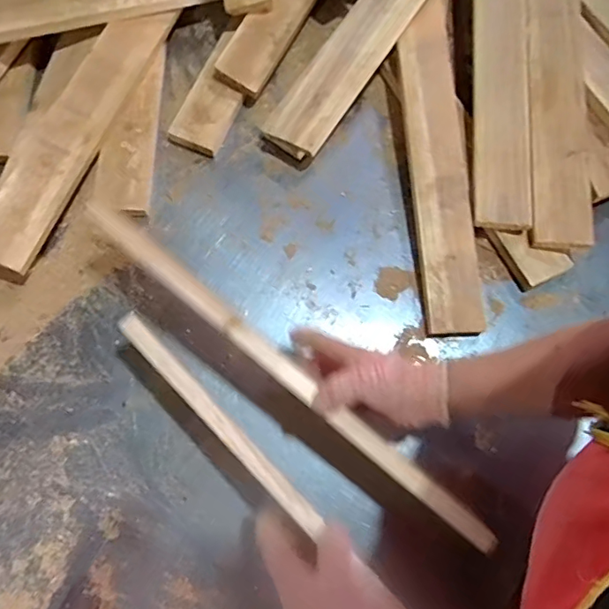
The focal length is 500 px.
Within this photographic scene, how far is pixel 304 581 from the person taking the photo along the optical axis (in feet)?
1.459

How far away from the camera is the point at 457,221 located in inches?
25.73

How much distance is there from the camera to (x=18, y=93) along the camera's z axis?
28.19 inches

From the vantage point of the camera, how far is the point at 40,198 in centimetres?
63.4

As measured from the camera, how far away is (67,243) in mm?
665

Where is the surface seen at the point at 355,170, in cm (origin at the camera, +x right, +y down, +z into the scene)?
(7.2, -19.0, 71.2)

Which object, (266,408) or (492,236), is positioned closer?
(266,408)

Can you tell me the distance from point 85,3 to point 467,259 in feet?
2.028

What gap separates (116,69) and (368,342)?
1.715ft

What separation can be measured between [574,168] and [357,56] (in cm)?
32.8

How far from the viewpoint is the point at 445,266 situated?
64.4 centimetres

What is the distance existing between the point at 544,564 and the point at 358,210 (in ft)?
1.617

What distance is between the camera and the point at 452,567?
0.569m

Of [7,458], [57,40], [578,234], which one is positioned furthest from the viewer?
[57,40]

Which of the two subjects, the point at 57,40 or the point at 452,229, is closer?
the point at 452,229

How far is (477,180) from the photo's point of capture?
669mm

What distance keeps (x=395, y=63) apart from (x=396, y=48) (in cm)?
2.0

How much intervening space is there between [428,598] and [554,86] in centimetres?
68.1

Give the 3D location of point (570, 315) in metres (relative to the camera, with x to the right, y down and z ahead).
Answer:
(0.352, 0.015, 0.665)

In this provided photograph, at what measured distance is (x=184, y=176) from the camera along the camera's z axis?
698 millimetres

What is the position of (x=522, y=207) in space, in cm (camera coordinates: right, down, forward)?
(28.5, -12.7, 65.8)

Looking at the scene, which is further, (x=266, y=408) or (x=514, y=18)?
(x=514, y=18)

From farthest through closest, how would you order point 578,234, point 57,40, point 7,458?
point 57,40 > point 578,234 > point 7,458
